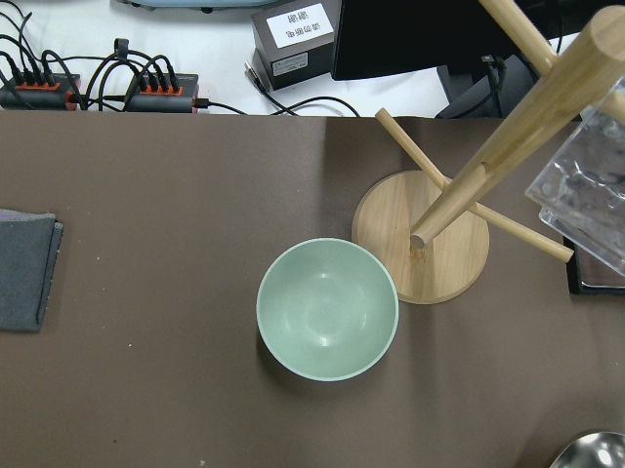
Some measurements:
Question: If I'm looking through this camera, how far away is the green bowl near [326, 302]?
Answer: I'd estimate 18.7 inches.

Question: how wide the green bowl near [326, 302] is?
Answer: The green bowl near [326, 302]: about 5.3 inches.

